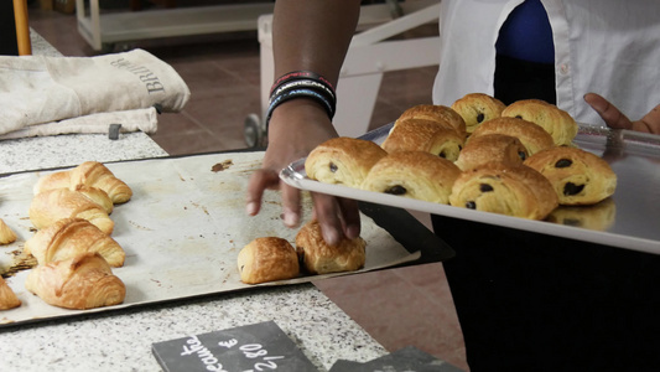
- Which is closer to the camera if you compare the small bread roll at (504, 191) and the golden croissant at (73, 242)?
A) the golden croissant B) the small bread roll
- B
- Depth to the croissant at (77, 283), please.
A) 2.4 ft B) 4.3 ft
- B
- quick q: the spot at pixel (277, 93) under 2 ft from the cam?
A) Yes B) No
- B
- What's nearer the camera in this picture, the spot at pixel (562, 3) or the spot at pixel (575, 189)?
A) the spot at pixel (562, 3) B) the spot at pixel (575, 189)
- B
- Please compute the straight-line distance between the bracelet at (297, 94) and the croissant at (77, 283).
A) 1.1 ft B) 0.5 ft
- A
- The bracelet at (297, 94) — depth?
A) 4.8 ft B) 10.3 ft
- A
